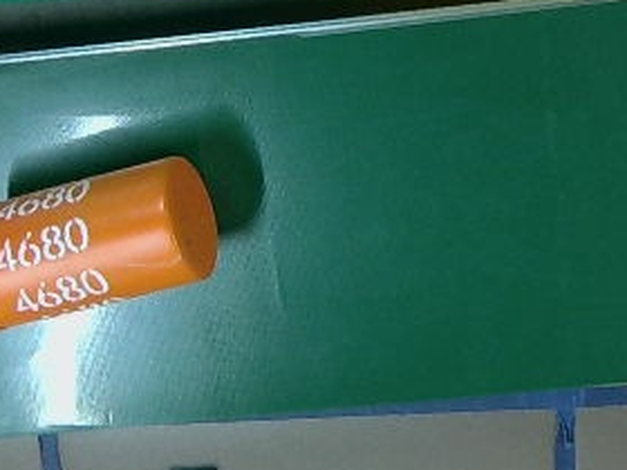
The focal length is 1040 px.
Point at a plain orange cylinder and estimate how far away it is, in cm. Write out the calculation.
Location: (124, 233)
Endpoints: (70, 184), (100, 306)
Size in pixels = sqrt((100 - 70)**2 + (306 - 184)**2) = 126 px
Physical size ~ 4.5 cm
Distance from the camera = focal length * physical size / size in pixels = 1040 * 4.5 / 126 = 37.1 cm
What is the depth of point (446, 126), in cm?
38.4
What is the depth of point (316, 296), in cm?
40.0
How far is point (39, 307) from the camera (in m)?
0.373
